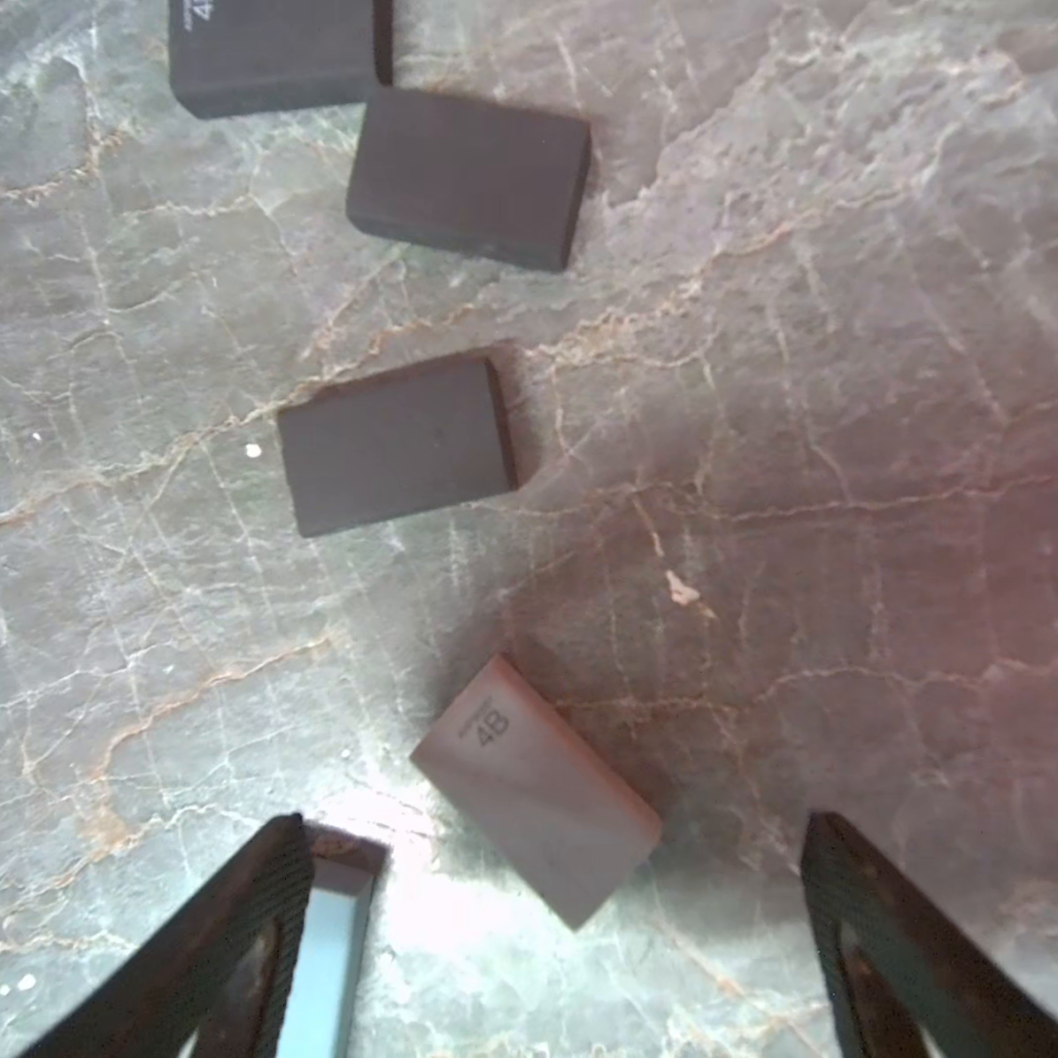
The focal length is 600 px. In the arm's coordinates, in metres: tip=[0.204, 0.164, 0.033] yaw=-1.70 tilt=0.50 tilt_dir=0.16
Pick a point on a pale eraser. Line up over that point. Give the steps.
Pale eraser: pixel (504, 757)
Spot straight below the gripper: (572, 807)
Offset right in the image ≈ -0.013 m
Offset up in the image ≈ 0.007 m
Image right, in the arm's axes = (cos(yaw), sin(yaw)) = (cos(-1.70), sin(-1.70)) = (-0.129, -0.992)
Image up, in the arm's axes = (-sin(yaw), cos(yaw)) = (0.992, -0.129)
Move = offset right × image right + offset up × image up = -0.013 × (-0.129, -0.992) + 0.007 × (0.992, -0.129) = (0.009, 0.012) m
Goal = tip + move = (0.204, 0.164) + (0.009, 0.012) = (0.213, 0.176) m
Length of the move = √(0.009² + 0.012²) = 0.015 m
Lined up before the move (within 0.02 m)? 0.015 < 0.02, so yes
